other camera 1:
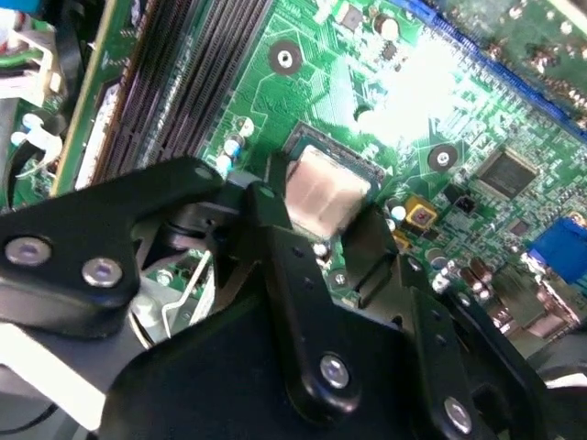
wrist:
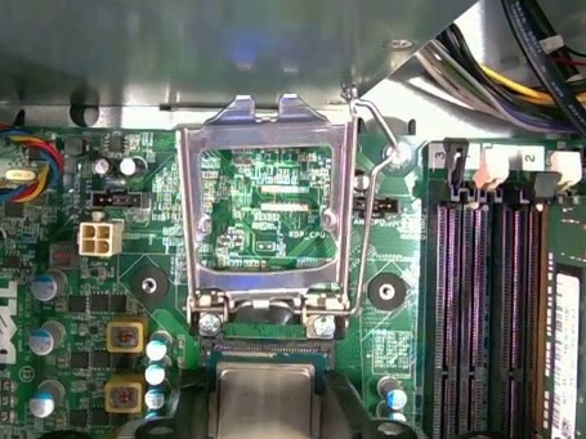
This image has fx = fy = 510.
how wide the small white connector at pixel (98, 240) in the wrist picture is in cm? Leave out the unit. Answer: 1.3
